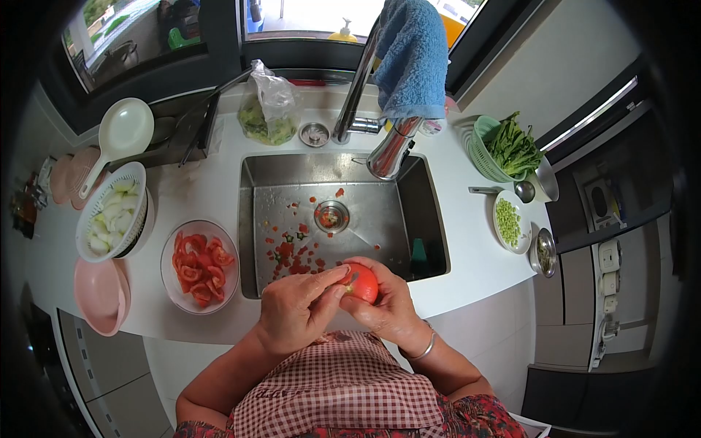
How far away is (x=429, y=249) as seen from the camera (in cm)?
69.8

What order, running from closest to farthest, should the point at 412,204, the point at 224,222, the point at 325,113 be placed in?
the point at 224,222 → the point at 325,113 → the point at 412,204

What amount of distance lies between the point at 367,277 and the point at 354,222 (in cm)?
53.0

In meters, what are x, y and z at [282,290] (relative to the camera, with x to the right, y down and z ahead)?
(-0.082, 0.083, 0.263)

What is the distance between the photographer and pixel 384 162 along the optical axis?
0.30 metres

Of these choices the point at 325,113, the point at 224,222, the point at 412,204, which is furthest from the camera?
the point at 412,204

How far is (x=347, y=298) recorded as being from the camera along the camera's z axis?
0.28 metres

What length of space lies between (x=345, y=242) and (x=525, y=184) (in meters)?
0.77

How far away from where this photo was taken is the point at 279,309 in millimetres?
247

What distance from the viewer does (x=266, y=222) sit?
752 mm

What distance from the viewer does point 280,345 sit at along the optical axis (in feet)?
0.80

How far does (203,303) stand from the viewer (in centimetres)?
39.5

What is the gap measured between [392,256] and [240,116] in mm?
693

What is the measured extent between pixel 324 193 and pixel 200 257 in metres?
0.51

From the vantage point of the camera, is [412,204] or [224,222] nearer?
[224,222]

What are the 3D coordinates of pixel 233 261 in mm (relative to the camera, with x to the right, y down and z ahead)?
(-251, 83, 441)

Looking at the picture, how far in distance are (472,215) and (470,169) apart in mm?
175

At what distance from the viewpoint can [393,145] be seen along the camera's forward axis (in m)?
0.27

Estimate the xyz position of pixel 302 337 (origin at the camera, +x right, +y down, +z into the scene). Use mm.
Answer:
(-56, 141, 247)

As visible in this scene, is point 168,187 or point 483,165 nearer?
point 168,187

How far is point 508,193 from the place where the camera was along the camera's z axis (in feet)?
2.21

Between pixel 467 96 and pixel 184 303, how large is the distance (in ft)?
3.42

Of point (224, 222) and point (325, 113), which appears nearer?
point (224, 222)
